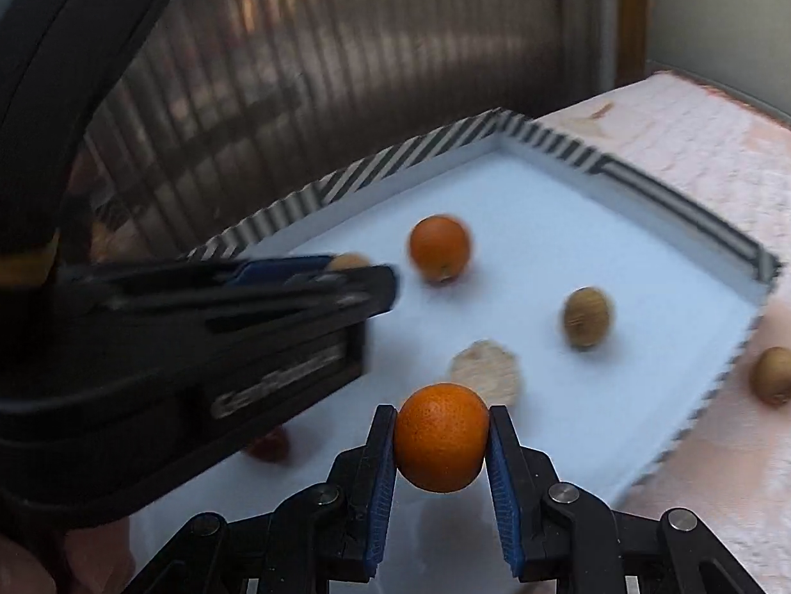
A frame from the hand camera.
[request] Suppose the picture is reflected across a vertical line. Would the orange @ (443, 423) then sit to the left or right of the dark red fruit @ (272, 449)?
[reply] left
[request] From the camera's spot, on which side of the dark red fruit @ (272, 449) should I tell someone to look for the orange @ (443, 423), left or right?
[reply] right
